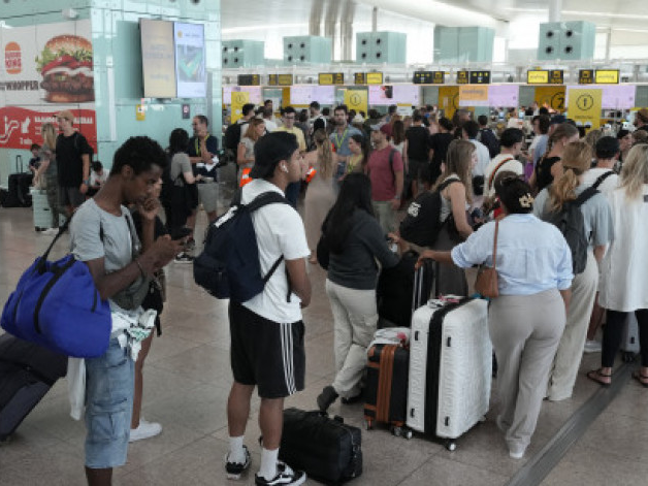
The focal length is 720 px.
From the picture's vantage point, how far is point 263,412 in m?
3.30

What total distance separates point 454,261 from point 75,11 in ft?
30.8

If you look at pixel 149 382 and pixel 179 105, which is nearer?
pixel 149 382

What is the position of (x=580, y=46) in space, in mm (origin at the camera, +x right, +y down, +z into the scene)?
(5770, -4418, 16520)

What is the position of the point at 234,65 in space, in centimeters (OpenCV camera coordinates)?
(-290, -576, 2336)

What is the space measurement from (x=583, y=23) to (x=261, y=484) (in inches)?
613

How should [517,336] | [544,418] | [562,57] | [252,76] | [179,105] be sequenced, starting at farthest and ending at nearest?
[252,76] > [562,57] > [179,105] > [544,418] > [517,336]

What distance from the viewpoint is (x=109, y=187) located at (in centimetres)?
301

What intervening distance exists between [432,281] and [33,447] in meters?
2.51

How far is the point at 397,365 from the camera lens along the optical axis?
401cm

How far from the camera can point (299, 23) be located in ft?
99.3

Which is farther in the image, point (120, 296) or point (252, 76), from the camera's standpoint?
point (252, 76)

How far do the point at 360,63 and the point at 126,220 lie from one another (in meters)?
18.1

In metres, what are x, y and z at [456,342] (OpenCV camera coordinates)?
(0.68, 0.51, 3.77)

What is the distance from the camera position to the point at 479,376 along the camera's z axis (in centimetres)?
406

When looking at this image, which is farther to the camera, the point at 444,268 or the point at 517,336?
the point at 444,268

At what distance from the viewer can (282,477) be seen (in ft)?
11.4

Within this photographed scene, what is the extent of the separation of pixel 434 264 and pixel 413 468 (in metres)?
1.36

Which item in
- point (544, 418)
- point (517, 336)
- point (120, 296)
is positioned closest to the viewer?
point (120, 296)

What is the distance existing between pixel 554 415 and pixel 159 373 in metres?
2.61

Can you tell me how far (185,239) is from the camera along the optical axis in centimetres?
299

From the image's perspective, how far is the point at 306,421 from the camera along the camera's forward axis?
12.1ft

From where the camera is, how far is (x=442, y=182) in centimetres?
505
